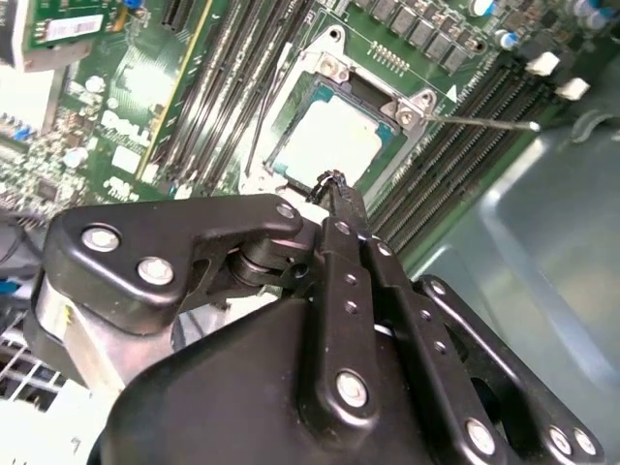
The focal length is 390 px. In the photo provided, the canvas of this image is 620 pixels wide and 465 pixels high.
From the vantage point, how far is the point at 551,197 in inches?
7.21

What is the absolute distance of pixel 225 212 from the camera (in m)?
0.101

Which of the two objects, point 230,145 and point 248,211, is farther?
point 230,145

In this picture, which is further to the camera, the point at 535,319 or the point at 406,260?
the point at 406,260

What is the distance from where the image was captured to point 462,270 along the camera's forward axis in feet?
0.694

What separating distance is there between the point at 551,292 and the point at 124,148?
8.82 inches

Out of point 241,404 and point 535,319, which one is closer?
point 241,404

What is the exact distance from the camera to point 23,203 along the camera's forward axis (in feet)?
0.775

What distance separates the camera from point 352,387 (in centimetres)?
6.5

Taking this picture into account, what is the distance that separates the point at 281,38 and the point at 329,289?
14.1cm

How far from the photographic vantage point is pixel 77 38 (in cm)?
14.5

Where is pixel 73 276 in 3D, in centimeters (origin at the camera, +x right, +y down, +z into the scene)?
(-4.2, 0.8, 6.7)

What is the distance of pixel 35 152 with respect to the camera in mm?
217

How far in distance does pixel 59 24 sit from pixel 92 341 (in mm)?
120

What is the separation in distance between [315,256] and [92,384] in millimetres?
62

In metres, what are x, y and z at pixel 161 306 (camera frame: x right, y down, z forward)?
(-0.026, 0.014, 0.068)

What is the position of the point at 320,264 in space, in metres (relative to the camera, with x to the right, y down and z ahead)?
(0.003, 0.009, 0.101)

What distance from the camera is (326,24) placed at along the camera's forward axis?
178mm

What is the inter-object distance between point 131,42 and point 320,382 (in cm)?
19.0

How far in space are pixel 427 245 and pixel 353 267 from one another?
0.501 feet

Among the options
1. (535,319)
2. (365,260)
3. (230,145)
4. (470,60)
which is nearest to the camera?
(365,260)

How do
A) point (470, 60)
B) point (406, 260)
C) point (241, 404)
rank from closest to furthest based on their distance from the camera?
point (241, 404) → point (470, 60) → point (406, 260)

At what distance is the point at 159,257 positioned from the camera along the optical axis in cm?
7.5
